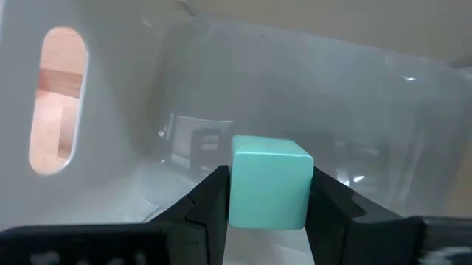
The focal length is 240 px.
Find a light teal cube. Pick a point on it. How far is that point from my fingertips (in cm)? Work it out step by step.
Where the fingertips would meet: at (263, 173), depth ≈ 10.9 cm
Light teal cube: at (273, 163), depth ≈ 8.6 cm
Ahead = object depth − fingertip depth = 8.6 − 10.9 = -2.3 cm
Right of the fingertips ≈ 0.1 cm
Down from the fingertips ≈ -0.8 cm
Distance = √(ahead² + right² + down²) = √((-2.3)² + 0.1² + (-0.8)²) = 2.4 cm
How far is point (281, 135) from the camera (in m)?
0.142
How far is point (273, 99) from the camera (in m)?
0.141
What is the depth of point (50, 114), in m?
0.167
